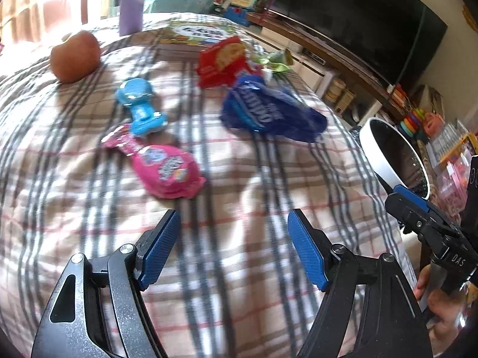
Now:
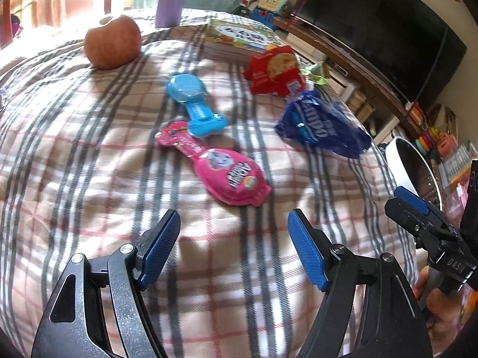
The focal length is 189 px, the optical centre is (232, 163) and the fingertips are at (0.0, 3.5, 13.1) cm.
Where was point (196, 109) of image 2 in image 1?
[139, 111]
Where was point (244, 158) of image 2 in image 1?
[180, 151]
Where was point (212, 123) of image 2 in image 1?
[151, 122]
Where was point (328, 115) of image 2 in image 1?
[271, 98]
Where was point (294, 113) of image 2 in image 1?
[233, 101]
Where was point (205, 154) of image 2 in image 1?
[142, 152]
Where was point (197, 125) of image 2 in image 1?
[137, 125]
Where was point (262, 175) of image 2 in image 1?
[197, 167]
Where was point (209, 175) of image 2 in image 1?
[143, 171]
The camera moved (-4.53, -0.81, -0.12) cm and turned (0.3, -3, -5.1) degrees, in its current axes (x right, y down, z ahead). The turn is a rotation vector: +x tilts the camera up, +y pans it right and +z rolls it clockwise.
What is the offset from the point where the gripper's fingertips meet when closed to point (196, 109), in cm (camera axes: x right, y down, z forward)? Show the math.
In image 1: (139, 111)
Lens distortion: too large to triangulate
Depth by eye ≈ 17.6 cm
Right of the camera ≈ -3.5 cm
Down from the camera ≈ -5.2 cm
From the fingertips = (right, down, depth) − fingertips = (-3.5, -5.2, 17.6) − (0.0, 3.5, 13.1) = (-3.5, -8.7, 4.5) cm
Between the fingers? no
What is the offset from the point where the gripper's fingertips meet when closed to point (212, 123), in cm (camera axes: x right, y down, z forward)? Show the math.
In image 1: (151, 122)
Lens distortion: too large to triangulate
Depth by eye ≈ 16.7 cm
Right of the camera = (x − centre x) × depth / focal length = (212 − 232) × 16.7 / 189 = -1.8 cm
Down from the camera = (y − centre y) × depth / focal length = (123 − 163) × 16.7 / 189 = -3.5 cm
From the fingertips = (right, down, depth) − fingertips = (-1.8, -3.5, 16.7) − (0.0, 3.5, 13.1) = (-1.8, -7.0, 3.6) cm
Between the fingers? no
